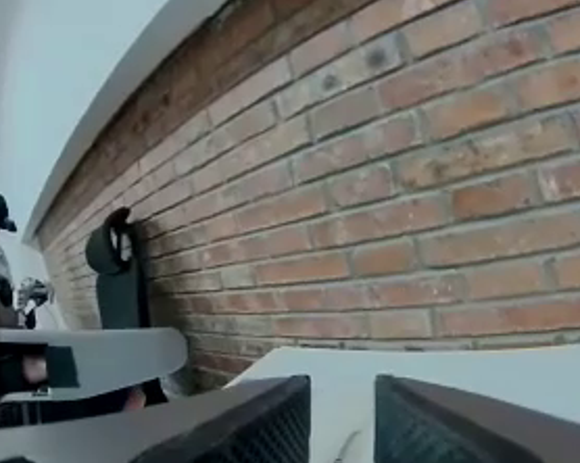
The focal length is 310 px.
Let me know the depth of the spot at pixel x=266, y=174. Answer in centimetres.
Its depth is about 60.3 centimetres.
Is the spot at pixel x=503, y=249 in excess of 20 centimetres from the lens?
yes
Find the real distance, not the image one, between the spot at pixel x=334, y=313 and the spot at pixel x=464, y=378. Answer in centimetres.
Close to 26.3 centimetres.
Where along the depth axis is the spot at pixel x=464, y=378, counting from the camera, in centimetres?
Looks like 36.2 centimetres.
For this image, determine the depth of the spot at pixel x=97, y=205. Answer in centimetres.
It's roughly 121.9 centimetres from the lens.
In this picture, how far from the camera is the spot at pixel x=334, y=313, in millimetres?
Around 576 millimetres.
